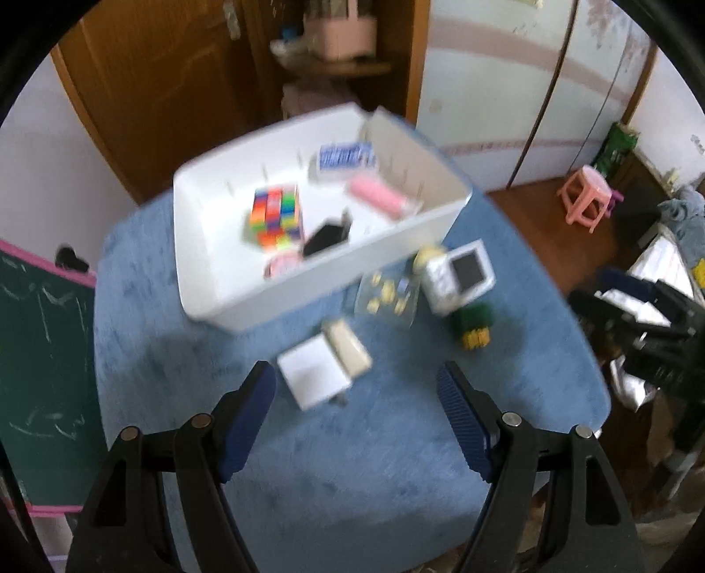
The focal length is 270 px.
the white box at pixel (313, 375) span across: 0.052 metres
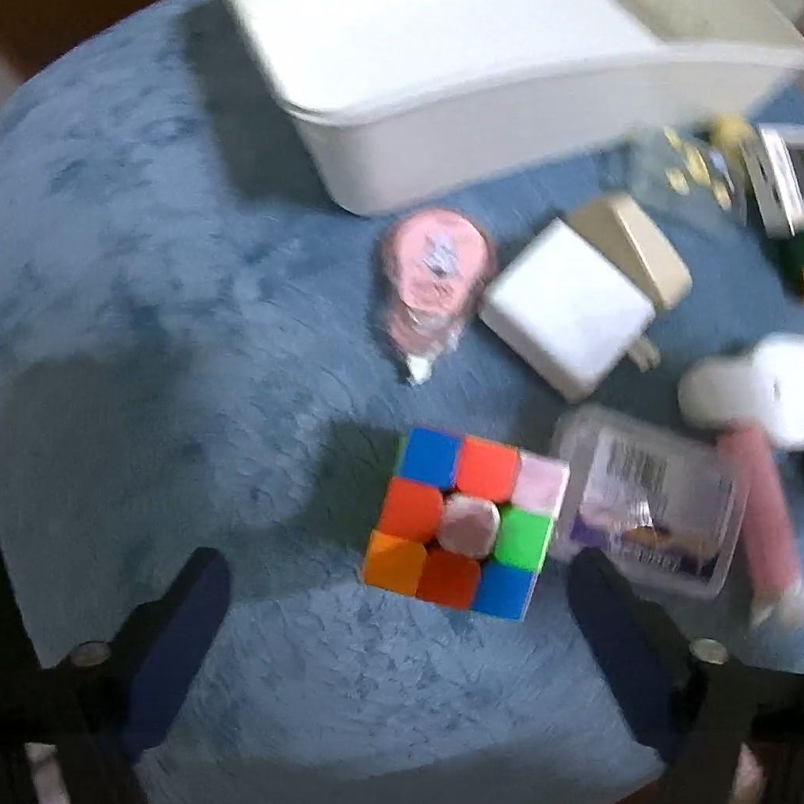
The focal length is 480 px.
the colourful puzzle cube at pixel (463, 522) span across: 0.055 metres
